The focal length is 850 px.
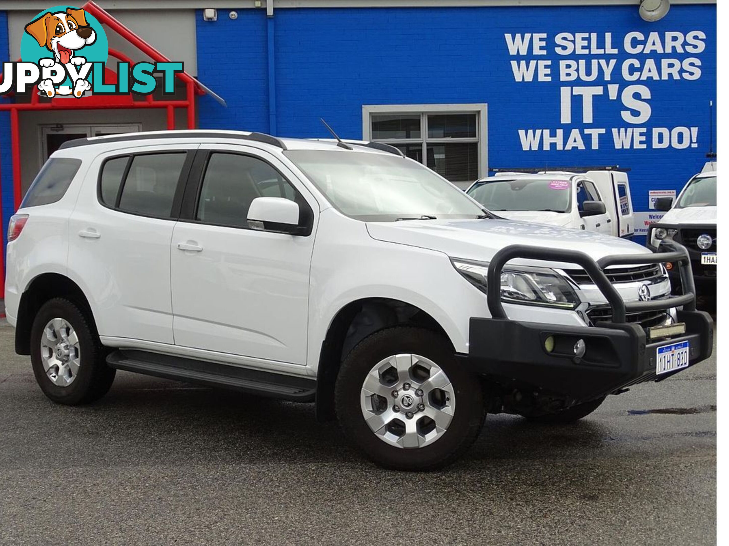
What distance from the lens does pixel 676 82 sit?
15.7m

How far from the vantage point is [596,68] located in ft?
51.0

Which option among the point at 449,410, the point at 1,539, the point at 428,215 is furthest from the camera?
the point at 428,215

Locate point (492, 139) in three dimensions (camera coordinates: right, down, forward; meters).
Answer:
(2.34, -2.44, 15.51)

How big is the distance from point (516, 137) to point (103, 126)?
24.5ft

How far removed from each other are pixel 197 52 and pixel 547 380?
12317 millimetres

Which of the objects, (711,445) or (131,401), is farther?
(131,401)

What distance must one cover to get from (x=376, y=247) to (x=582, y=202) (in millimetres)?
7825

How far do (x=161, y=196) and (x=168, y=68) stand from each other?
9.05 m

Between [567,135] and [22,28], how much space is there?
989cm

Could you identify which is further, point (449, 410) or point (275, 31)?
point (275, 31)

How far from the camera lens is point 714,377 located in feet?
24.0

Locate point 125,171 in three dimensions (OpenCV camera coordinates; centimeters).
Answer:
(-172, -73, 607)

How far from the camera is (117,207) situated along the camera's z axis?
597 centimetres

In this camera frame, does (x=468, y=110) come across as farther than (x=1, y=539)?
Yes

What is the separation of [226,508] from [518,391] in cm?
170

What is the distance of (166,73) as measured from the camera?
1409 centimetres

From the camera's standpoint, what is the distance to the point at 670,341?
4.42m

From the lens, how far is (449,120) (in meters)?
15.6

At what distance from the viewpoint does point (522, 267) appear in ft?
14.0

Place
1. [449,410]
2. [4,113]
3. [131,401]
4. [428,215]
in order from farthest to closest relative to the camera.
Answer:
[4,113], [131,401], [428,215], [449,410]

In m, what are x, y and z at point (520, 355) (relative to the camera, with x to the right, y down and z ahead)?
(0.75, 0.40, 4.10)

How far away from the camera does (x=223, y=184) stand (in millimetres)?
5484
